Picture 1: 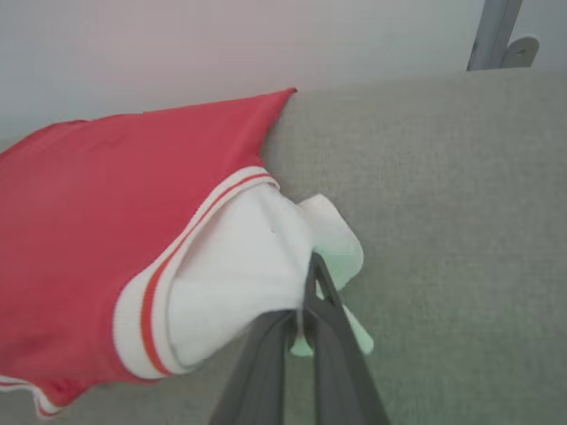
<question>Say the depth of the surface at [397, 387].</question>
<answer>14.2 cm</answer>
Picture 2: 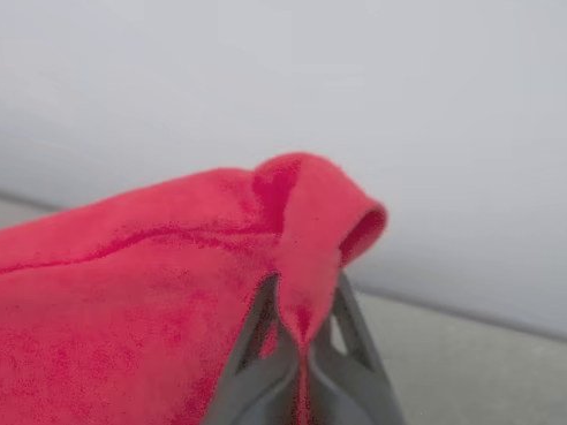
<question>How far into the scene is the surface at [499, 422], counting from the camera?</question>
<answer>27.4 cm</answer>
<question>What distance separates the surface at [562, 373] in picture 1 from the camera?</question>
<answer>12.8 cm</answer>
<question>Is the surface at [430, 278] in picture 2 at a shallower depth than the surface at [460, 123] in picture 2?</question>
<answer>no</answer>
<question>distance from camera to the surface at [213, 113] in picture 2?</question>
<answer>35.8 cm</answer>
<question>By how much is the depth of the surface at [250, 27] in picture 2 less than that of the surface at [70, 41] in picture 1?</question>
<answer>5.5 cm</answer>
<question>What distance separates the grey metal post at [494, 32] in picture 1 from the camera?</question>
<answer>36.1 cm</answer>
